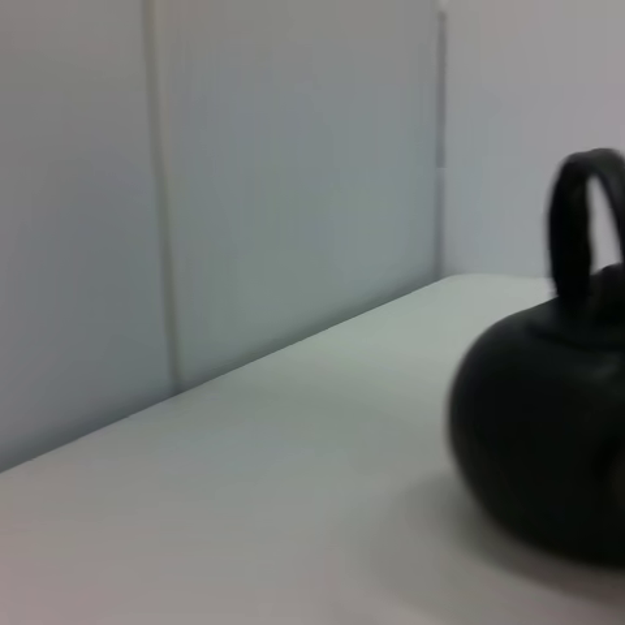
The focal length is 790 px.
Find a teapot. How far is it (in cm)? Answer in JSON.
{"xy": [556, 417], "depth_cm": 28.5}
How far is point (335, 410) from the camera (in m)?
0.494
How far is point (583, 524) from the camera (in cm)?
28.6
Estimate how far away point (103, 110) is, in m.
0.474
